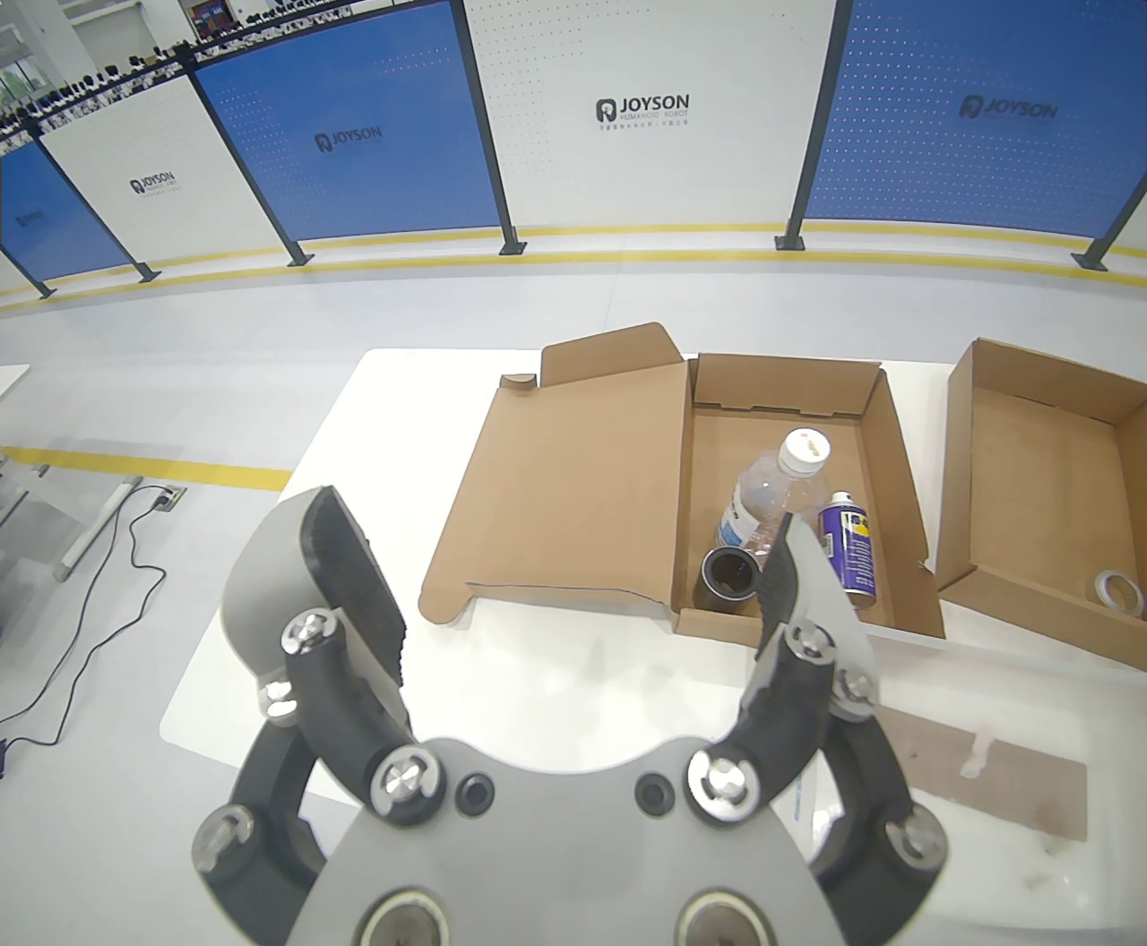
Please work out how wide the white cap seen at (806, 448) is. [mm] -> It measures about 29 mm.
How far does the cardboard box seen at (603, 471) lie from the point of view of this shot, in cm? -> About 47.2 cm.
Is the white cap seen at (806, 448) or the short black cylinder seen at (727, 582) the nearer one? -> Looks like the white cap.
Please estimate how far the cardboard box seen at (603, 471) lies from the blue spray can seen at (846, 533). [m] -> Approximately 0.243 m.
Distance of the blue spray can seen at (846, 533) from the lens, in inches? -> 15.7 in, roughly.
